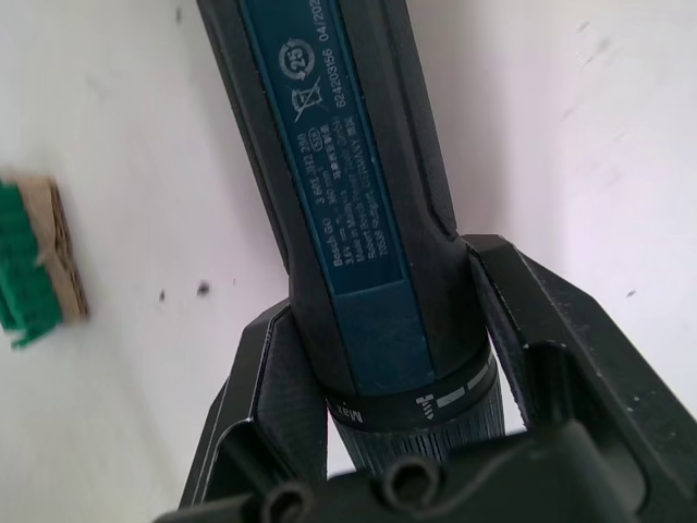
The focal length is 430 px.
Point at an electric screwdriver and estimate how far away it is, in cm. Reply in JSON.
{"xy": [322, 76], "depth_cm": 6.6}
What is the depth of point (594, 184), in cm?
10.3
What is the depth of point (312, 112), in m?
0.068
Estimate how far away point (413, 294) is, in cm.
7.4
